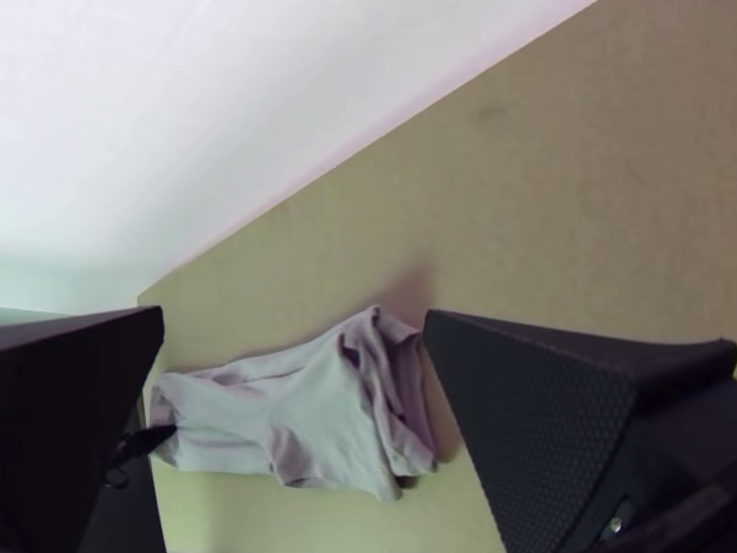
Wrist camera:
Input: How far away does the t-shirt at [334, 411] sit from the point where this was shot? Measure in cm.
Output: Around 42.3 cm.
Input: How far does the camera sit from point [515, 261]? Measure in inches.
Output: Maybe 12.8 in.
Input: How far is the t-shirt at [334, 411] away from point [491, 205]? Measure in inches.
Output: 10.0 in or so.
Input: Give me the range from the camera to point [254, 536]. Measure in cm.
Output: Close to 54.4 cm.
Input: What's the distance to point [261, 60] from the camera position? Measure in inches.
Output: Its depth is about 12.7 in.
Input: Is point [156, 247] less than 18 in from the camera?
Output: Nope.
